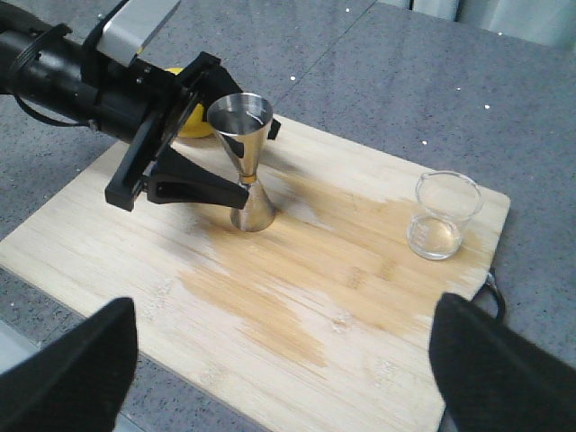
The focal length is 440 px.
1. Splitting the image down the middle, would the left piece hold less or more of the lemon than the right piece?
More.
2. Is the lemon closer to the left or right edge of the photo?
Left.
